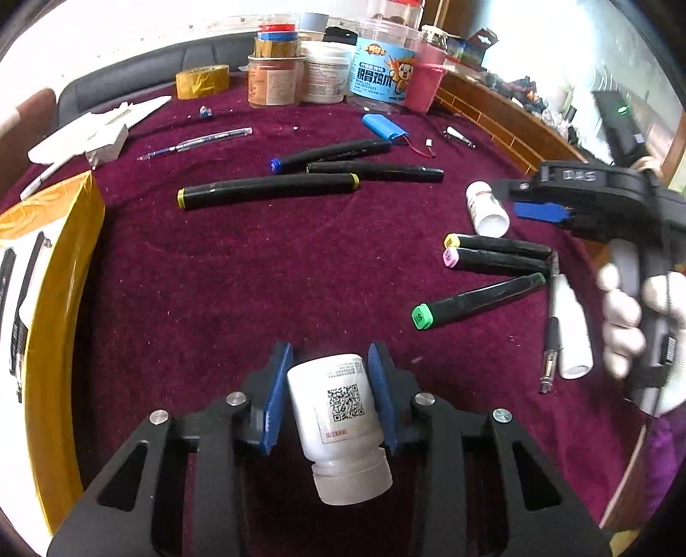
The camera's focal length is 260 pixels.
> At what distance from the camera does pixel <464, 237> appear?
Approx. 181 millimetres.
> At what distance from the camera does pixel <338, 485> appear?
Approx. 73 millimetres.
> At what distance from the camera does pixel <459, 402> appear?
Approx. 124 millimetres.
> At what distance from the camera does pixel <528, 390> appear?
Approx. 131 millimetres.
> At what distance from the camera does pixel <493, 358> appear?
Approx. 143 millimetres.
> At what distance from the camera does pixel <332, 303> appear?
Approx. 150 millimetres.
